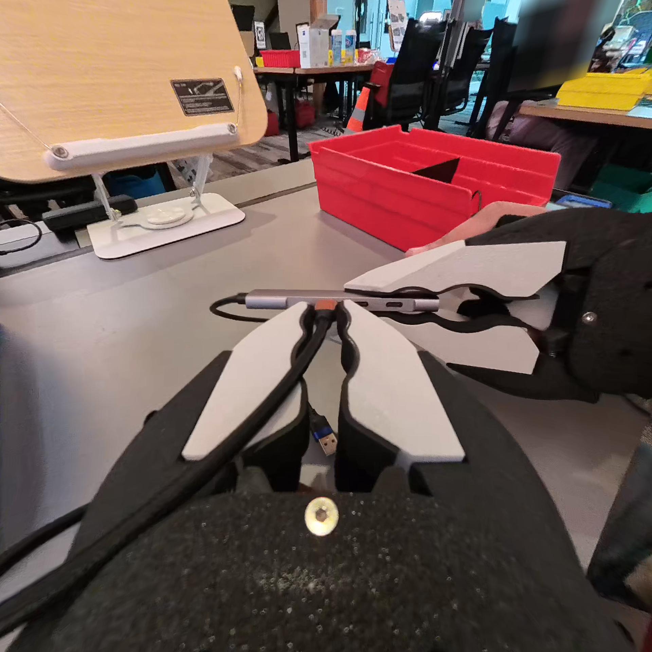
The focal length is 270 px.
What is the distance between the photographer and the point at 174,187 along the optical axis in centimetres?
222.1

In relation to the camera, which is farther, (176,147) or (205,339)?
(176,147)

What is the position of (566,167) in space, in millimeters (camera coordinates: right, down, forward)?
(1263, -833, 1438)

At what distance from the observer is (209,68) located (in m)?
0.359

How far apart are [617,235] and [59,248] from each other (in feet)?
1.967

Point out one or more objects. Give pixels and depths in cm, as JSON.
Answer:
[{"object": "hub", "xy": [381, 303], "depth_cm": 14.5}, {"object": "wooden book stand", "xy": [123, 70], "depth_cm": 31.2}, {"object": "red bin", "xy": [405, 197], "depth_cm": 33.2}, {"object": "grey table", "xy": [141, 335], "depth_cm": 27.9}, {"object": "orange plug", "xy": [324, 306], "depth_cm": 13.3}]

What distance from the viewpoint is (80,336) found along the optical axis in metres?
0.278

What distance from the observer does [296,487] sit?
179 millimetres

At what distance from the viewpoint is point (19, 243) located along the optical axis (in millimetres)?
417

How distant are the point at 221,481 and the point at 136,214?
1.840 ft

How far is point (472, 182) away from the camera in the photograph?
45.0 centimetres

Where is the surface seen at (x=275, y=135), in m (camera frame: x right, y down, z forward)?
(-0.745, -2.799, 4.015)

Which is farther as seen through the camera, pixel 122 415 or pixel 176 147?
pixel 176 147

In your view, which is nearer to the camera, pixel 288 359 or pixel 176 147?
pixel 288 359

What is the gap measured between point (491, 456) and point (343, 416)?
35mm

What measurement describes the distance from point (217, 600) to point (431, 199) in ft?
1.145

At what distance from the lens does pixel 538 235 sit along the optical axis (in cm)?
12.1

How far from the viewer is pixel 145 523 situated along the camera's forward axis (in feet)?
0.169
